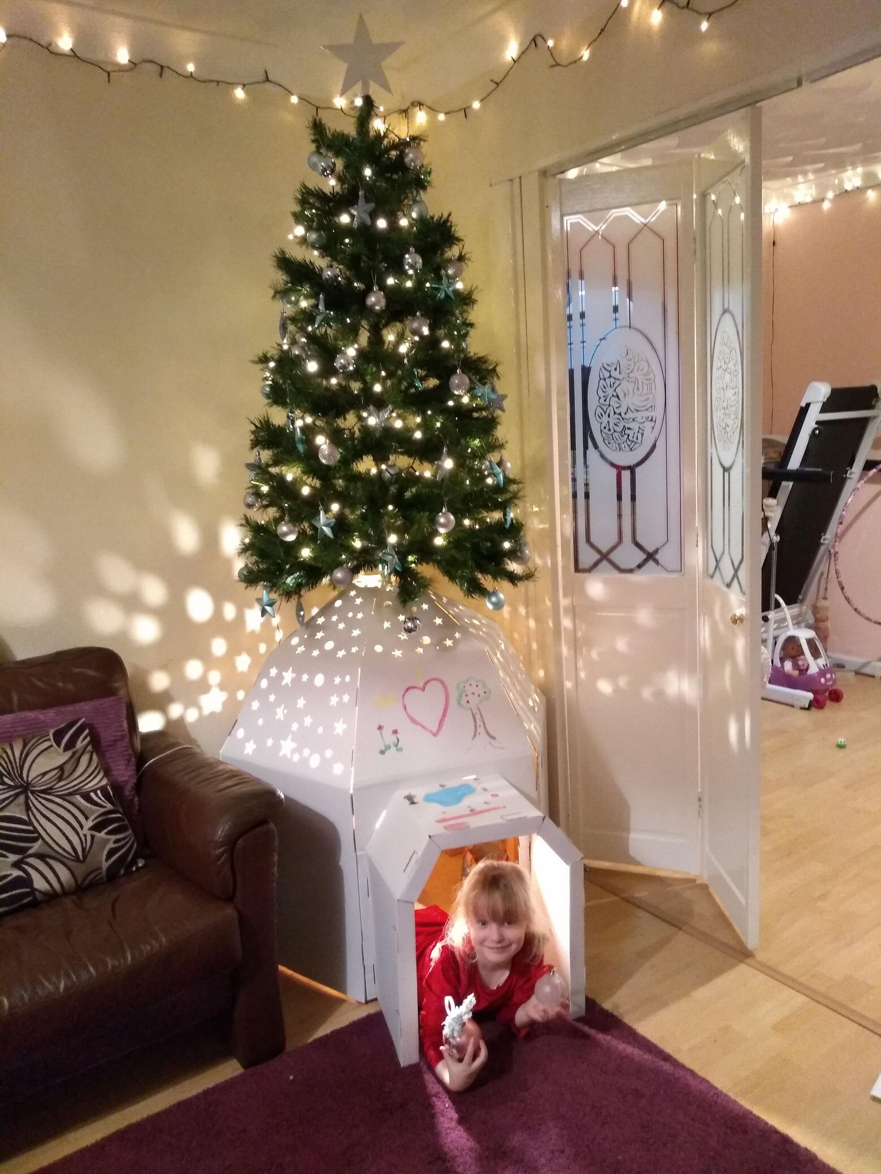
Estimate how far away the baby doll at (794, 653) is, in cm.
457.8
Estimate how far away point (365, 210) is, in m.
2.189
